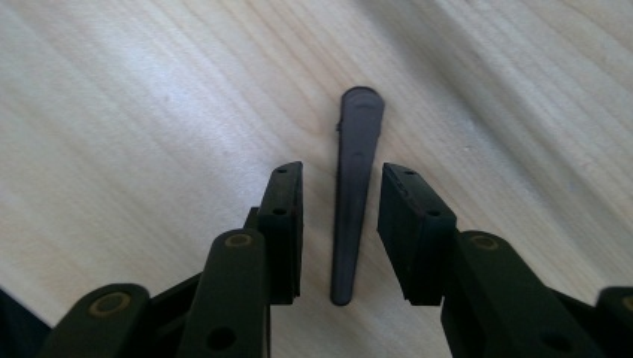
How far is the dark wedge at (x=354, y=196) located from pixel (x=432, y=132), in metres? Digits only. 0.034
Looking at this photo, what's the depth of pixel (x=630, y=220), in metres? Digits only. 0.112
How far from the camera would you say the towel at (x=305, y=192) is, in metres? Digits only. Not found.
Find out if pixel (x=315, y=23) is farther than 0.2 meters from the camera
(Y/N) N.
